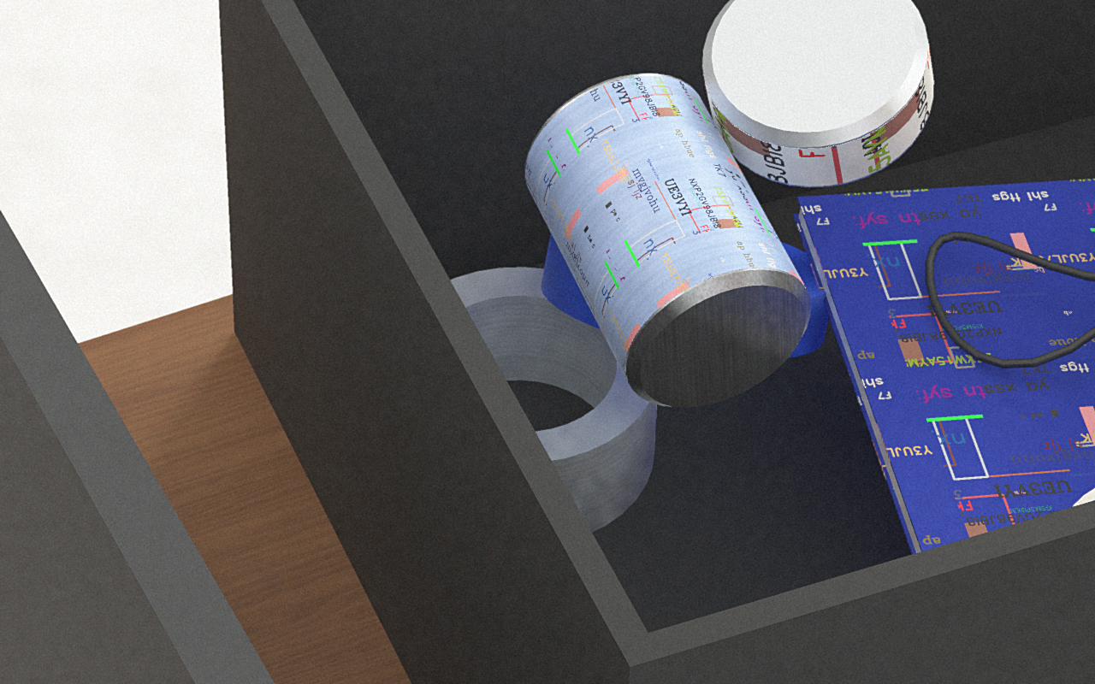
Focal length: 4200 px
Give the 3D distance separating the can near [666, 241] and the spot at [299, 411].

0.20m.

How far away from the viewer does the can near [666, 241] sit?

1.53m.

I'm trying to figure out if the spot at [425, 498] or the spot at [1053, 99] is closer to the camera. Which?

The spot at [425, 498].

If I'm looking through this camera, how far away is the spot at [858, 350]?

1.61m.

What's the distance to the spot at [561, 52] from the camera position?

1.68m.

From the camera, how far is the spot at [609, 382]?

1.68m.

